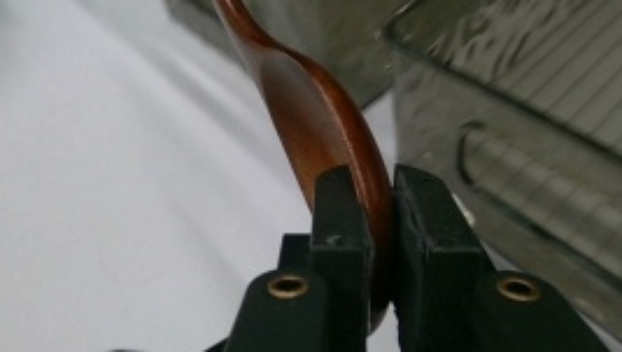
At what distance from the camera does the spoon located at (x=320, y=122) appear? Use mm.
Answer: Estimated at 106 mm.
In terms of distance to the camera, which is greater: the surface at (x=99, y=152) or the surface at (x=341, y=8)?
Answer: The surface at (x=99, y=152) is further away.
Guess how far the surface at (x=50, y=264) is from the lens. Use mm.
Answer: 216 mm from the camera.
